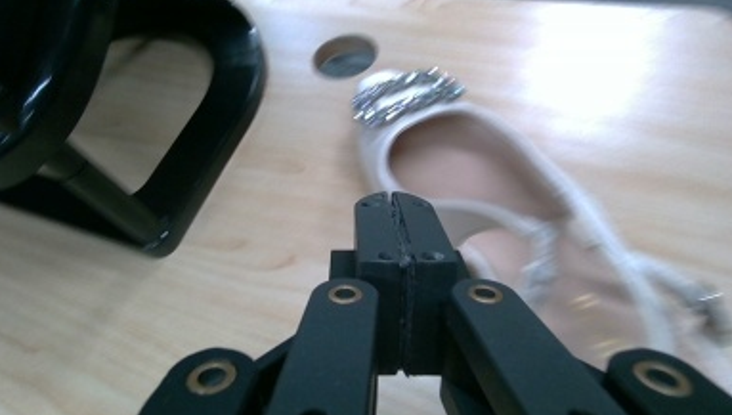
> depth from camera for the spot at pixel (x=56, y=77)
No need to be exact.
16 cm.
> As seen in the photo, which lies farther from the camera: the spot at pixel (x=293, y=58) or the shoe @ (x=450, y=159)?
The spot at pixel (x=293, y=58).
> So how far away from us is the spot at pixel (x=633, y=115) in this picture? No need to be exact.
25 cm.
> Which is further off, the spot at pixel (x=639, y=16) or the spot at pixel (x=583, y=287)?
The spot at pixel (x=639, y=16).
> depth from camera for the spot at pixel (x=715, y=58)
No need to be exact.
26 cm.
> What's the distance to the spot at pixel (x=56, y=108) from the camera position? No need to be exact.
16 cm.
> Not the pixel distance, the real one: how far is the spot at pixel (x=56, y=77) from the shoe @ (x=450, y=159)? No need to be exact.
19 cm.
